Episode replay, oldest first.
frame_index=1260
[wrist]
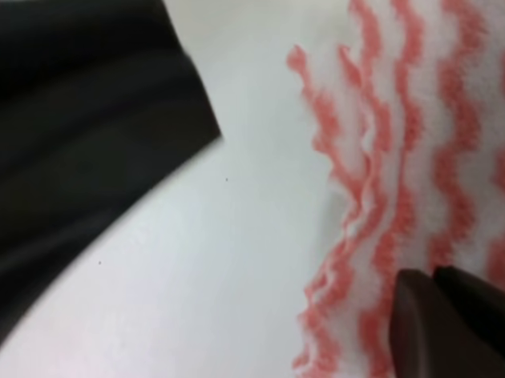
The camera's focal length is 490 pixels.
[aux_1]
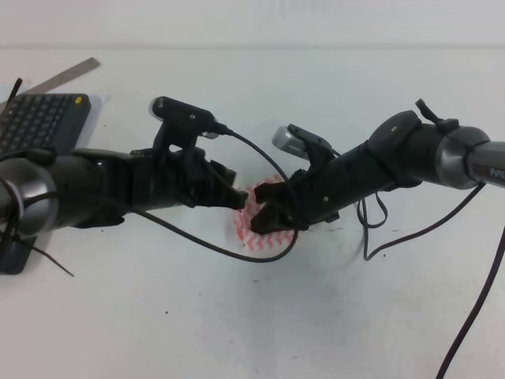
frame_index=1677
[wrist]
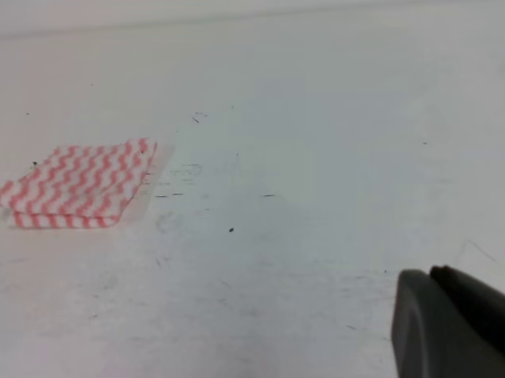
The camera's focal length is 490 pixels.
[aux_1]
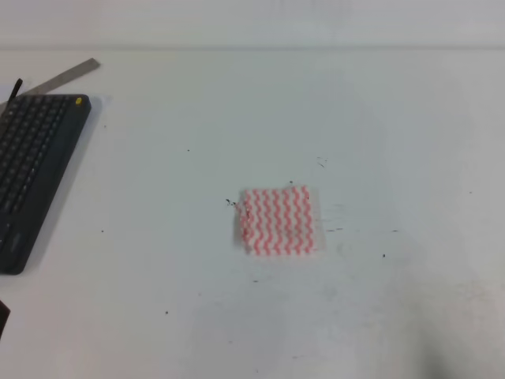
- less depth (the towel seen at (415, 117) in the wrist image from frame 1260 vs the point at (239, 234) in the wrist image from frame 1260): The towel seen at (415, 117) in the wrist image from frame 1260.
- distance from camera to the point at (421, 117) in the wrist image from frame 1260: 0.135 m.
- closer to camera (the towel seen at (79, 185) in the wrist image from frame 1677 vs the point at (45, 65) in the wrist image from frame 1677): The towel seen at (79, 185) in the wrist image from frame 1677.
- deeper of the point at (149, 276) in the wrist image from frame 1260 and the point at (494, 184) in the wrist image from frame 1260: The point at (149, 276) in the wrist image from frame 1260.
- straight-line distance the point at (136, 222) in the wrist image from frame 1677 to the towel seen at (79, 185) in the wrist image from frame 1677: 0.072 m.
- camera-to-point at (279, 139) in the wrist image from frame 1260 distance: 0.168 m.
